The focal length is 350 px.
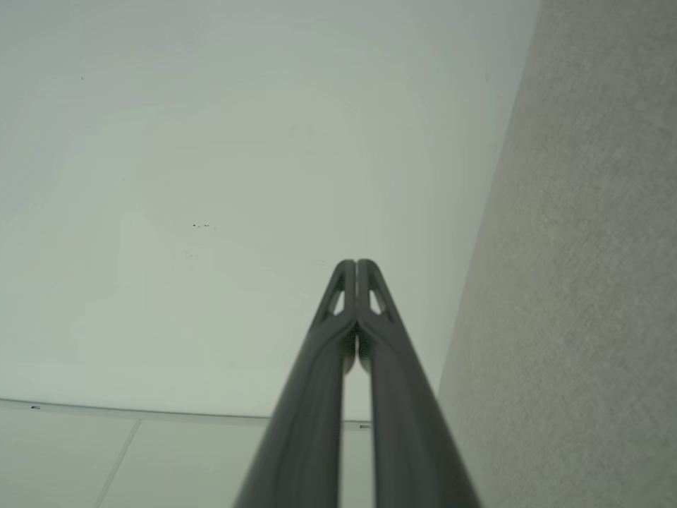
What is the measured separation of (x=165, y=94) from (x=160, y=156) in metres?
0.11

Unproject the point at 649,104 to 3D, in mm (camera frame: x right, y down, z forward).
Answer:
(144, -69, 146)

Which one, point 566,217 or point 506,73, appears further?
point 506,73

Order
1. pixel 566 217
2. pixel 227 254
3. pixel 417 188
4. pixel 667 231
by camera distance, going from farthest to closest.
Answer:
1. pixel 227 254
2. pixel 417 188
3. pixel 566 217
4. pixel 667 231

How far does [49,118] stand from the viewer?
58.1cm

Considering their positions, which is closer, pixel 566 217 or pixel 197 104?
pixel 566 217

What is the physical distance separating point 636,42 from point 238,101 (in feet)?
1.73

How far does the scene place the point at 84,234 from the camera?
70.0 cm

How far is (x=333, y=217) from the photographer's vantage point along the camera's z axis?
26.62 inches

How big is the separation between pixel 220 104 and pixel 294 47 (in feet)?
0.50

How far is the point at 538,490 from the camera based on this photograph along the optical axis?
0.24 m

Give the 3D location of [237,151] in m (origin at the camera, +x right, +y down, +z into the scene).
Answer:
(-0.177, -0.181, 0.608)

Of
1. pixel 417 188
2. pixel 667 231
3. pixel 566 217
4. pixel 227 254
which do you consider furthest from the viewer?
pixel 227 254

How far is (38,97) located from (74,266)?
33.8cm

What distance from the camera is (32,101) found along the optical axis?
56.0 centimetres

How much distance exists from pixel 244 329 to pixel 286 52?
626mm

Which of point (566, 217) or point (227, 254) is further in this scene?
point (227, 254)

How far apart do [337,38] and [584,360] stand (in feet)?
1.66

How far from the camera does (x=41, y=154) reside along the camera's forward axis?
1.993 ft

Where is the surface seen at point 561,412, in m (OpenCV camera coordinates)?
(0.145, 0.103, 0.213)

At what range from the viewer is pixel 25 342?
2.816 ft

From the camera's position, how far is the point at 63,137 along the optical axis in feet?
1.98

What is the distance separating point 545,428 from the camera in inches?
9.15
